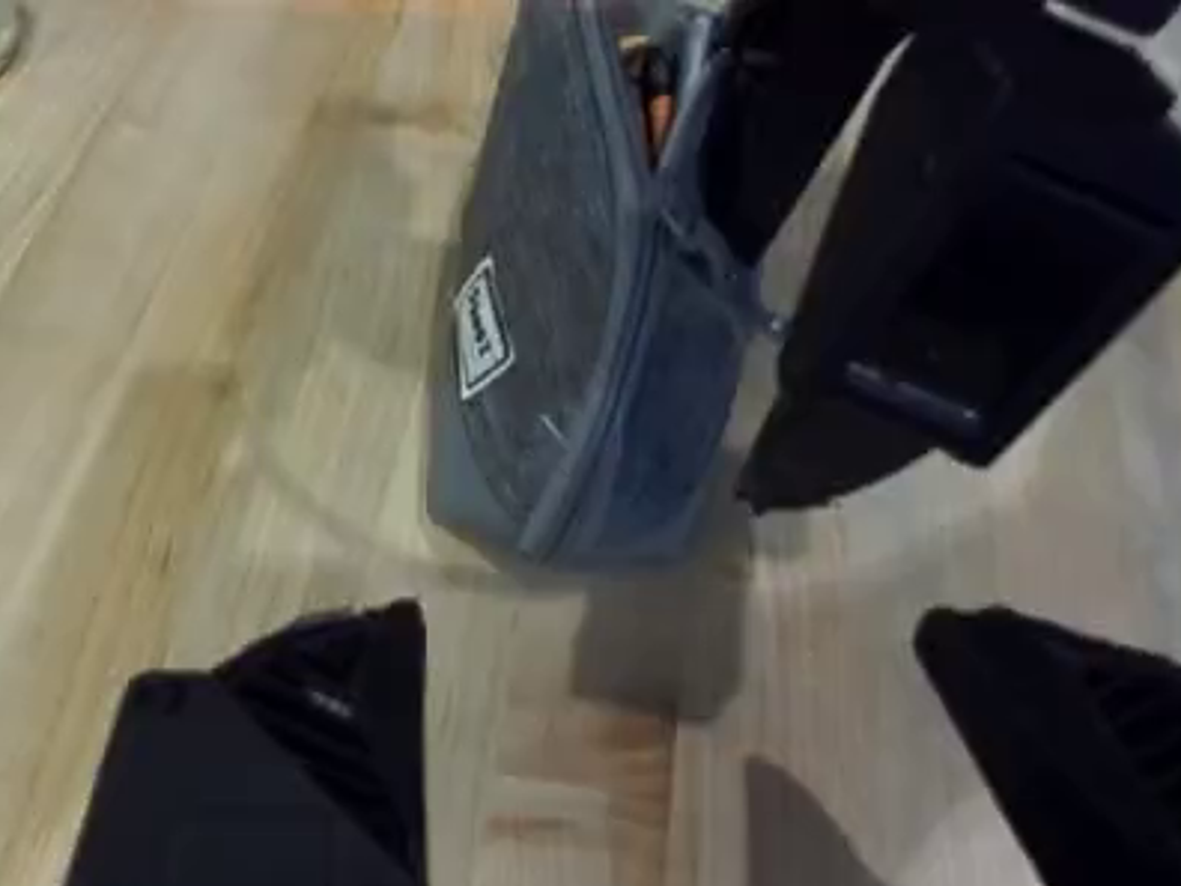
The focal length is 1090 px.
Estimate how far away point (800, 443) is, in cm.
19.4
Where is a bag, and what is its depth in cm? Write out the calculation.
Location: (606, 314)
Edges: (560, 561), (641, 103)
Size in pixels = sqrt((641 - 560)^2 + (561 - 103)^2) = 465 px
Actual size ≈ 11.4 cm
Depth = focal length * actual size / size in pixels = 1090 * 11.4 / 465 = 26.7 cm
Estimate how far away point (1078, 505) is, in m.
0.339
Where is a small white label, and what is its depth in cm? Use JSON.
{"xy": [481, 338], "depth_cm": 29.9}
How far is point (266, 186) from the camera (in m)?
0.384
